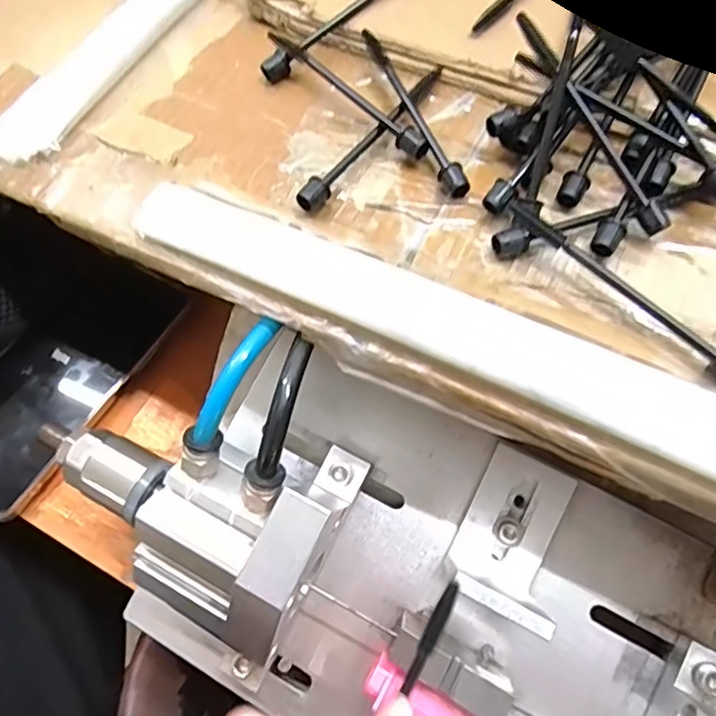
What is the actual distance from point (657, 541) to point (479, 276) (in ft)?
0.473

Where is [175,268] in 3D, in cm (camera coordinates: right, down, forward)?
(-7.2, -3.5, 22.5)

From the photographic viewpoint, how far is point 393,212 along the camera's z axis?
0.773 ft

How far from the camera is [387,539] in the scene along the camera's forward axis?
0.865ft

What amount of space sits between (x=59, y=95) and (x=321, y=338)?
0.177m

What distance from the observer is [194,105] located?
269 millimetres

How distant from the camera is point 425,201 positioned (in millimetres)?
239

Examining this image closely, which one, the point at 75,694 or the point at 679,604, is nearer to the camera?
the point at 679,604

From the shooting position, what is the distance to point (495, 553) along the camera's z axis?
25.2 cm

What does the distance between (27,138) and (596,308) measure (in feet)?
0.829

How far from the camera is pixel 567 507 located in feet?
0.835

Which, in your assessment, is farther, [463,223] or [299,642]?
[299,642]

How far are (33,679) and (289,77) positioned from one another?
1.334ft

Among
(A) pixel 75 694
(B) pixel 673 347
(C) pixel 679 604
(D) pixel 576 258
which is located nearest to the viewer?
(B) pixel 673 347

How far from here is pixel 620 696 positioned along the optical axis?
0.240 metres

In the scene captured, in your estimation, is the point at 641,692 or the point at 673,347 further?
the point at 641,692

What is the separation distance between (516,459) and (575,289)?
0.275 ft

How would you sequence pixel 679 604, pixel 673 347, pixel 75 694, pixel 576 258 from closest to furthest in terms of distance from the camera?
1. pixel 673 347
2. pixel 576 258
3. pixel 679 604
4. pixel 75 694

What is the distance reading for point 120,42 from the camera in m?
0.279

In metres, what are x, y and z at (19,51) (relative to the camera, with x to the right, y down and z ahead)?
(-0.173, -0.157, 0.293)

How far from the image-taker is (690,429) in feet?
0.582

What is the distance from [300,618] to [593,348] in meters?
0.175

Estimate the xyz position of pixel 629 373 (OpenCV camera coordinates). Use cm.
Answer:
(8.8, 0.5, 18.6)
